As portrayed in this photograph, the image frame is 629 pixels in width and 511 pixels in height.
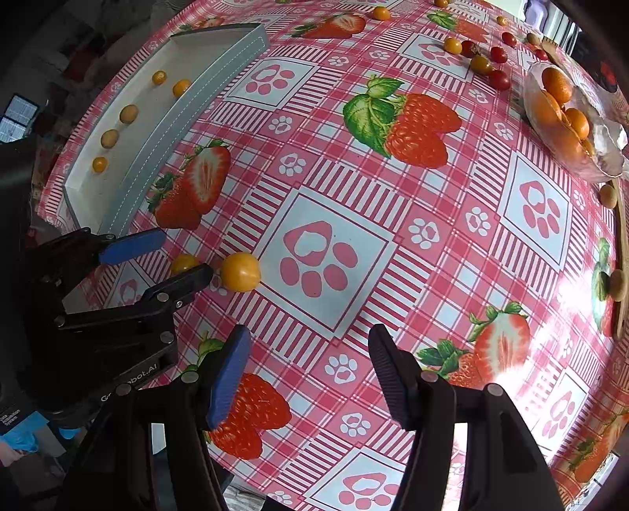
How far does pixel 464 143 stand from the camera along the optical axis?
0.428 ft

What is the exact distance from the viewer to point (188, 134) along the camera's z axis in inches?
7.35

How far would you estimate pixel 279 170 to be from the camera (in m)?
0.158

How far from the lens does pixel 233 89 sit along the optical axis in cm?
18.2

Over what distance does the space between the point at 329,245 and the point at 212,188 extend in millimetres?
101

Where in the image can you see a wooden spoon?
(622, 252)

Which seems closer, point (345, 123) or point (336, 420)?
point (336, 420)

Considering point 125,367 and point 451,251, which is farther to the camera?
point 451,251

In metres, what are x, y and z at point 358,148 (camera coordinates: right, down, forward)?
(0.034, -0.081, 0.147)

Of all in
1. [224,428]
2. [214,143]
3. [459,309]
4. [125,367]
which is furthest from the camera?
[214,143]

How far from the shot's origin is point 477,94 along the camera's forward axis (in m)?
0.130

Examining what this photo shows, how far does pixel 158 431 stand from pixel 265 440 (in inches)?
4.38

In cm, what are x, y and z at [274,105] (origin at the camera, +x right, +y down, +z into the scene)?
(-2.8, -13.5, 16.8)

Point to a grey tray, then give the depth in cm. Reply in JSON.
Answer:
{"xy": [165, 129], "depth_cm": 16.2}

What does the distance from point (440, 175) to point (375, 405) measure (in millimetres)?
152

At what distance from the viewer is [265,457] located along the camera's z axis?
135mm

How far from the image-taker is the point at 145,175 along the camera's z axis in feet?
0.570

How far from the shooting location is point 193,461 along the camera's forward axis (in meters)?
0.040

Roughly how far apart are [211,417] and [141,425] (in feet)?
0.087
